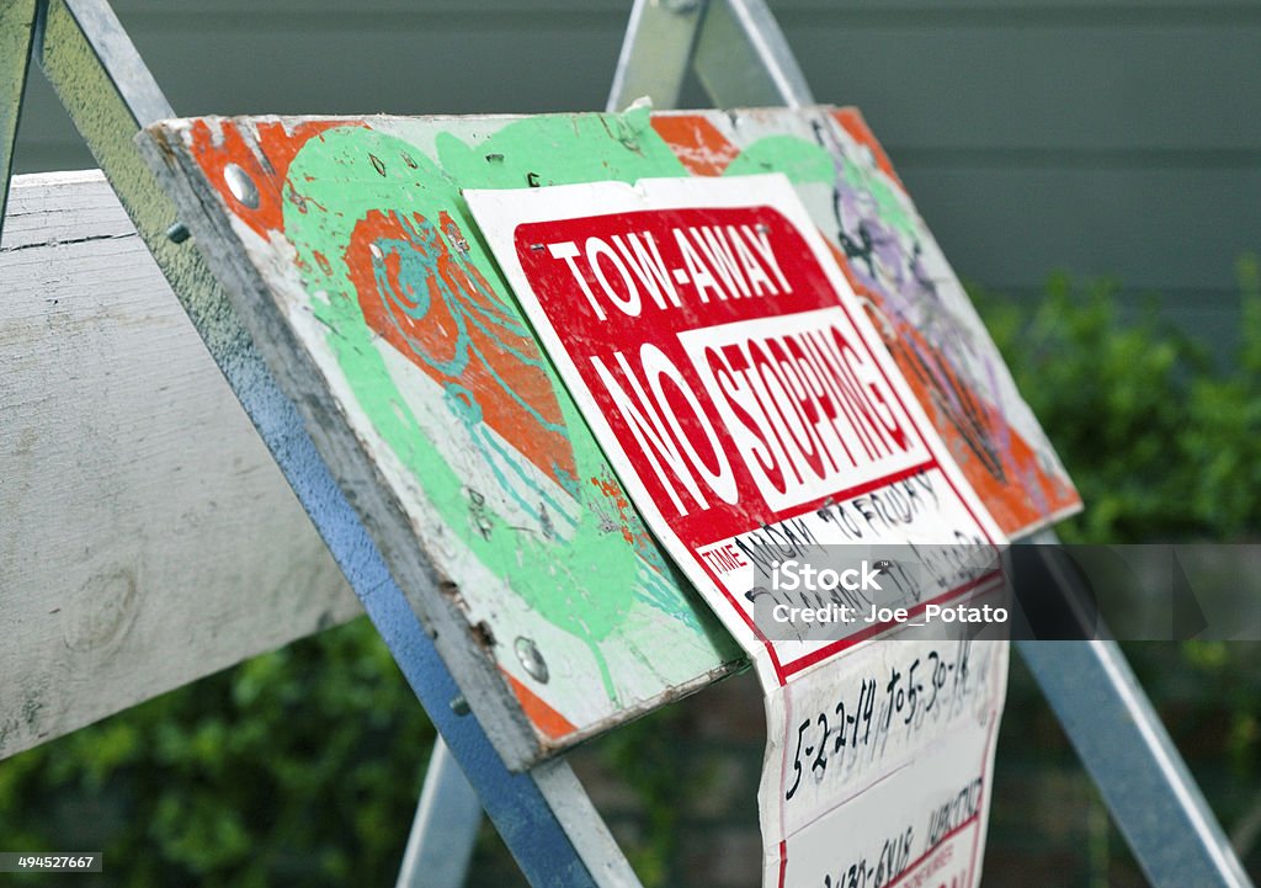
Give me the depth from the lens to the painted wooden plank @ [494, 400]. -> Depth: 1.11 metres.
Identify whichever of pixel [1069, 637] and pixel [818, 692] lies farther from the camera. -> Looks like pixel [1069, 637].
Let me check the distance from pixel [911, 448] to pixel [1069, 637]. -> Close to 0.29 metres.
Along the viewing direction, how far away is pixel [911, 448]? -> Somewhere near 1.41 metres.
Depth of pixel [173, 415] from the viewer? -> Estimated at 1.49 metres.
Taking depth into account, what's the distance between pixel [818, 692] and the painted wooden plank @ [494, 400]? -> Just about 0.24 metres.
